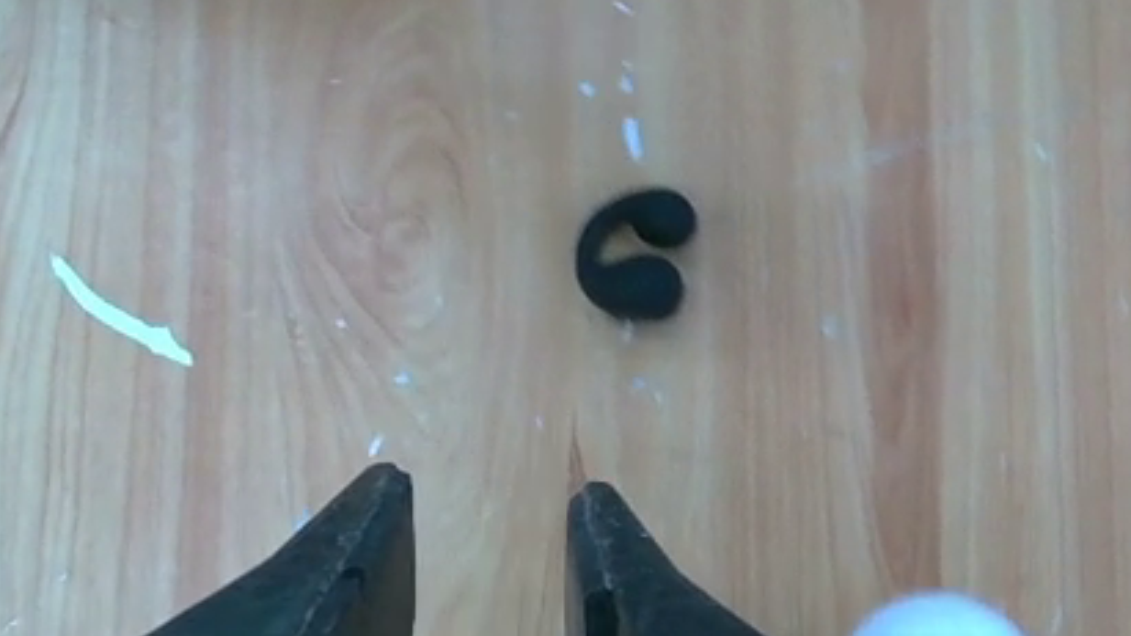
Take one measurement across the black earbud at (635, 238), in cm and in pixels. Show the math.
Actual size ≈ 2.5 cm
Edge pixels: (621, 319), (644, 192)
Apparent size = √((644 − 621)² + (319 − 192)²) = 129 px
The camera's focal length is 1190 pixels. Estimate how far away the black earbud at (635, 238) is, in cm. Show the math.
Depth = focal length × actual size / apparent size = 1190 × 2.5 / 129 = 23.1 cm
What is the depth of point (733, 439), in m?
0.23
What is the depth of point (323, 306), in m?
0.23
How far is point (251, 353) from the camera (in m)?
0.23
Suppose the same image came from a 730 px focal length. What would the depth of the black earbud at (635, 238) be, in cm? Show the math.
Depth = focal length × actual size / apparent size = 730 × 2.5 / 129 = 14.1 cm
